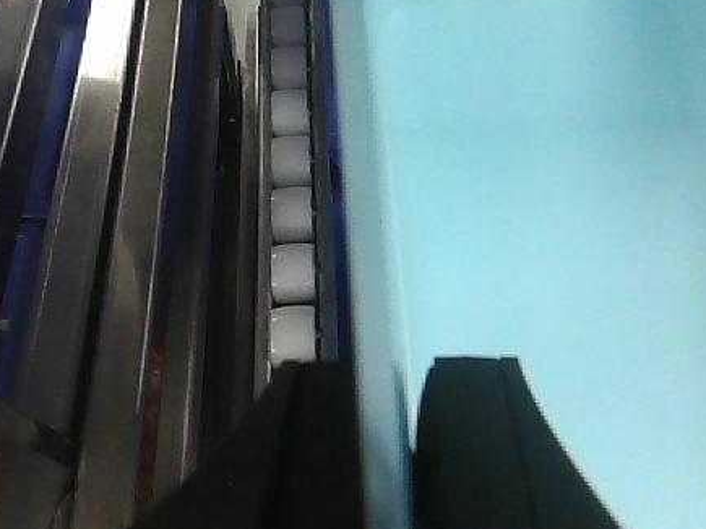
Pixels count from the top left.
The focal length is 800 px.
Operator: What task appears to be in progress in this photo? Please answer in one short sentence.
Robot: The robot or operator appears to be handling a light blue object by its edge beside a rack with metal rails and rollers.
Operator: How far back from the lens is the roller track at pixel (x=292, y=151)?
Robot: roughly 0.428 metres
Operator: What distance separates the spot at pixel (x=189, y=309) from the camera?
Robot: roughly 0.389 metres
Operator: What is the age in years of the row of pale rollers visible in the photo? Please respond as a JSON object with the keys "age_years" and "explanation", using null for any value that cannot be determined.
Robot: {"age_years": null, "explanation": "The age of the rollers cannot be determined from the photo."}
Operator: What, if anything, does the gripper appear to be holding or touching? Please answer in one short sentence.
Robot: The gripper's dark fingers are on either side of the edge of a light blue object and appear to be gripping it.
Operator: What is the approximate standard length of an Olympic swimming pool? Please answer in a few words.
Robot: Fifty metres.
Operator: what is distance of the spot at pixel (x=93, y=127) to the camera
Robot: roughly 0.413 metres
